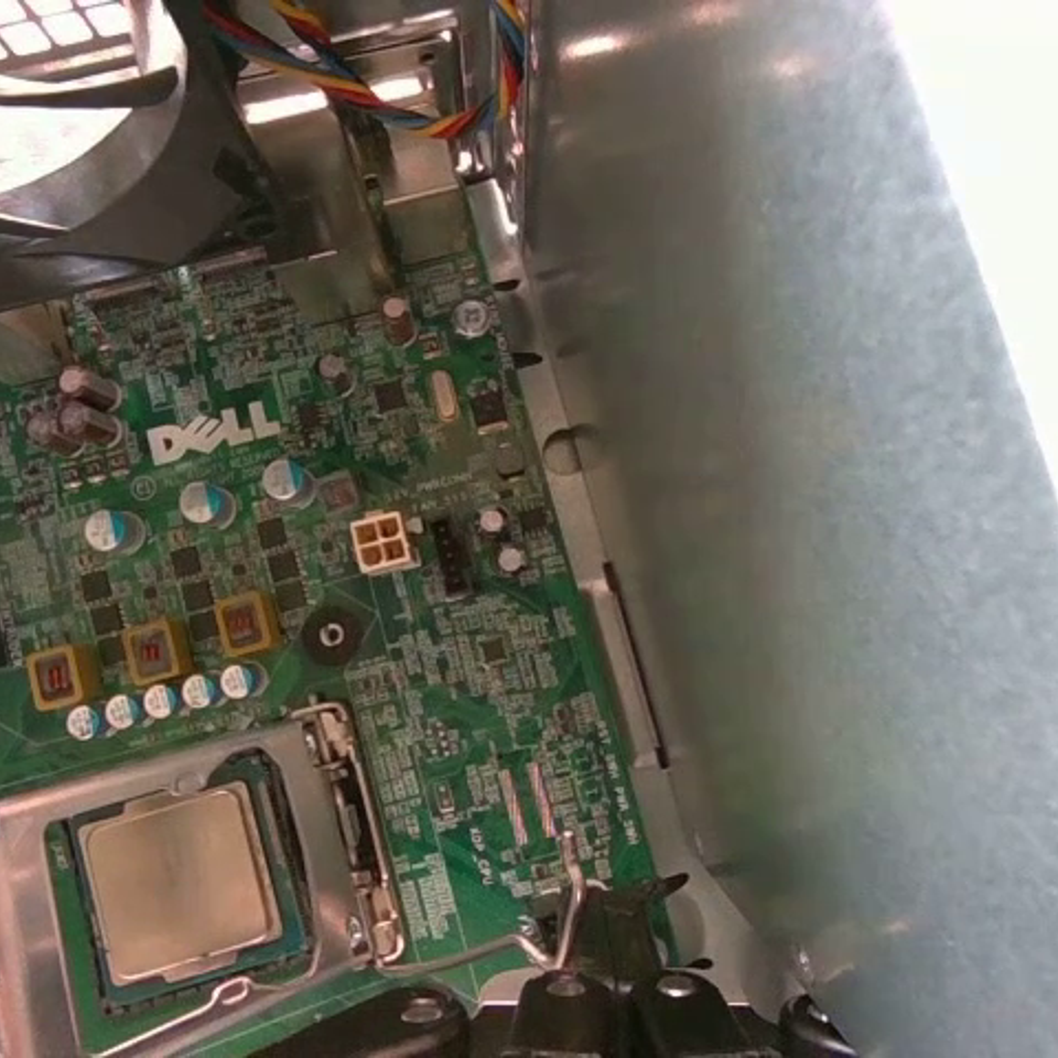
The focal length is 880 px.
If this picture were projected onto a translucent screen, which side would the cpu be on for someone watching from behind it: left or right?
right
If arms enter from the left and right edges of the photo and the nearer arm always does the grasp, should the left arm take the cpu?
yes
